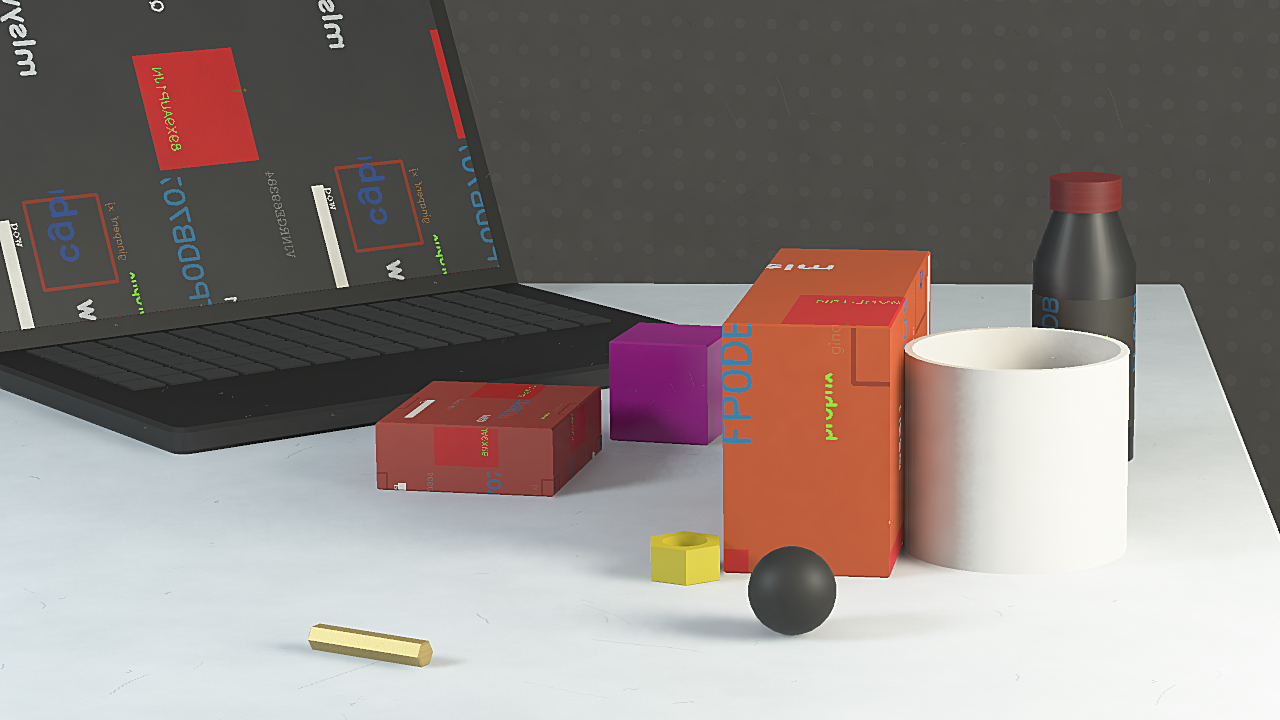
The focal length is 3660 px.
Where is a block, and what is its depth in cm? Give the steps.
Position in the image: (666, 384)
Endpoints: (666, 324), (666, 442)
Apparent size = 442 - 324 = 118 px
Real size ≈ 5.4 cm
Distance from the camera = focal length · real size / apparent size = 3660 · 5.4 / 118 = 167.5 cm
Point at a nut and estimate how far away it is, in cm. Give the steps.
Position in the image: (685, 558)
Endpoints: (651, 558), (719, 558)
Apparent size = 719 - 651 = 68 px
Real size ≈ 2.5 cm
Distance from the camera = focal length · real size / apparent size = 3660 · 2.5 / 68 = 134.6 cm
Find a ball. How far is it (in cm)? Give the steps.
Position in the image: (792, 590)
Endpoints: (748, 590), (836, 590)
Apparent size = 836 - 748 = 88 px
Real size ≈ 3.1 cm
Distance from the camera = focal length · real size / apparent size = 3660 · 3.1 / 88 = 128.9 cm
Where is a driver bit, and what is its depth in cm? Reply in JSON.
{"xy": [370, 645], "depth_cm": 126.6}
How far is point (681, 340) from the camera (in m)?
1.590
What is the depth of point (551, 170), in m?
4.033
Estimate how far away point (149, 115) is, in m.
1.827
